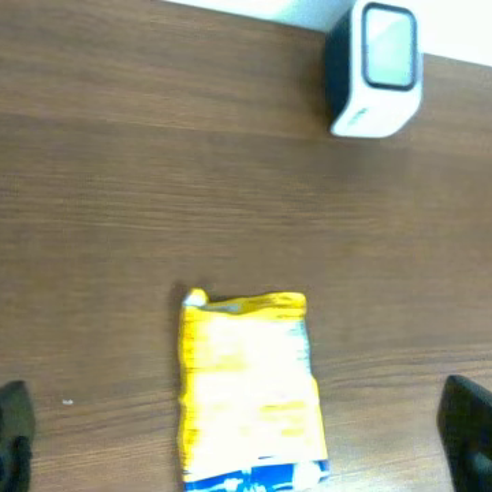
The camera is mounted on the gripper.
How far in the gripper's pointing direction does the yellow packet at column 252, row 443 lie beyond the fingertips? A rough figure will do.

Roughly 19 centimetres ahead of the tips.

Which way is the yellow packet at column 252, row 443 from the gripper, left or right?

Right, judging by the image.

